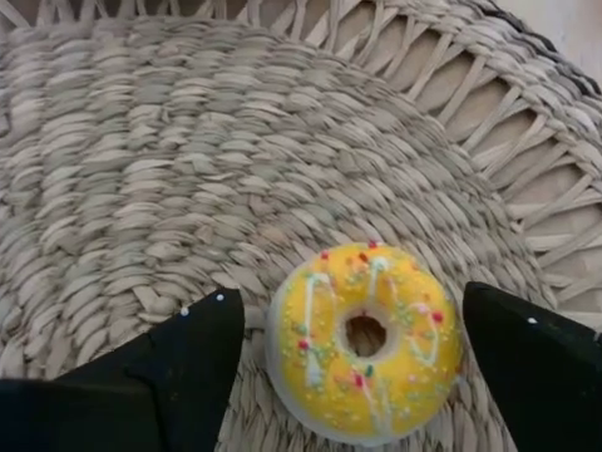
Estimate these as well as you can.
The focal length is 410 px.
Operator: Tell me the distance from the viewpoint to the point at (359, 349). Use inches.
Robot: 4.1 inches
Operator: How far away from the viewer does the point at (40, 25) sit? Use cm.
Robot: 14.6 centimetres
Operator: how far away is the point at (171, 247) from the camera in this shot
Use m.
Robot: 0.111 metres
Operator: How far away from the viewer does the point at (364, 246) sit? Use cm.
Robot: 10.1 centimetres
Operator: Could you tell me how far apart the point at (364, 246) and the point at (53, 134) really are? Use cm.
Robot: 10.3 centimetres
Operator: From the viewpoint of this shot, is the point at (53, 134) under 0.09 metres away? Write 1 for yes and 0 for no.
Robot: 0
